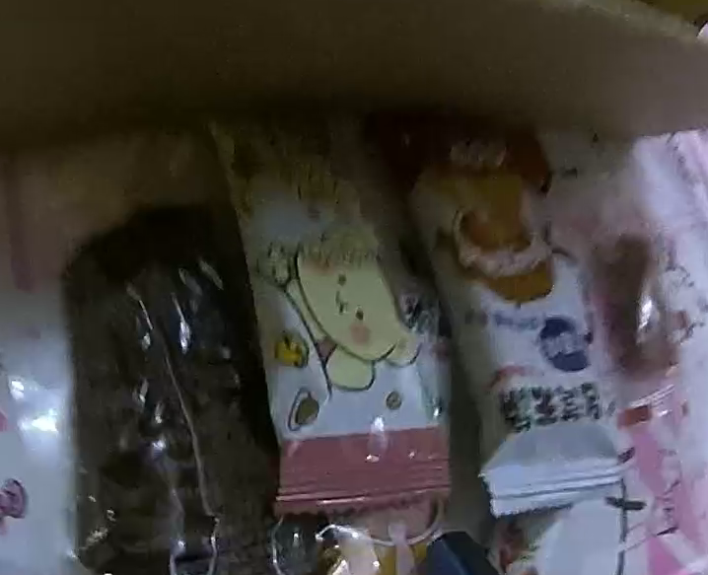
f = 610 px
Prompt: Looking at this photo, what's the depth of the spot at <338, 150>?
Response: ~14.5 centimetres.

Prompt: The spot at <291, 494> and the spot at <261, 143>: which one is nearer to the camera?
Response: The spot at <291, 494>.

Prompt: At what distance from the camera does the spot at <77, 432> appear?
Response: ~11.3 centimetres.

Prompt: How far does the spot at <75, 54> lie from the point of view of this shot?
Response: ~7.4 centimetres.

